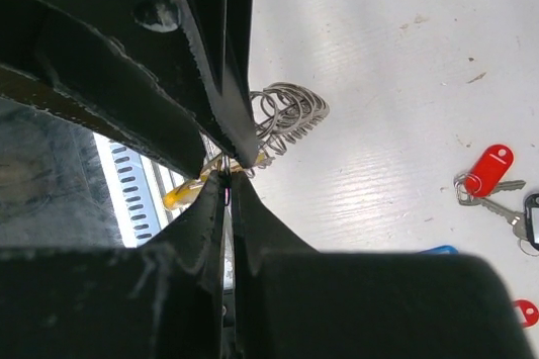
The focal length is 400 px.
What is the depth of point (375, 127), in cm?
35.0
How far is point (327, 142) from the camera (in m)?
0.362
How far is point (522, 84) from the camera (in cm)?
31.8
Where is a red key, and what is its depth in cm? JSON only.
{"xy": [498, 158], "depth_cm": 32.6}
